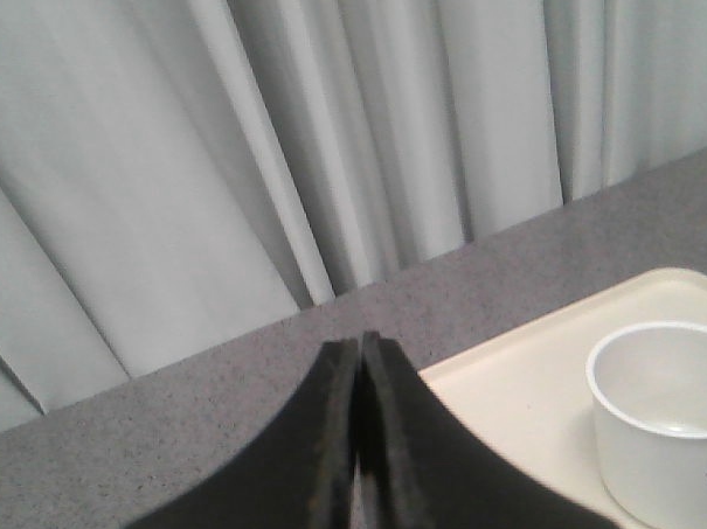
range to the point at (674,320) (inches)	19.0
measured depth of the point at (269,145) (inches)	22.4
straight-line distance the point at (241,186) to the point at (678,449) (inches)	17.5
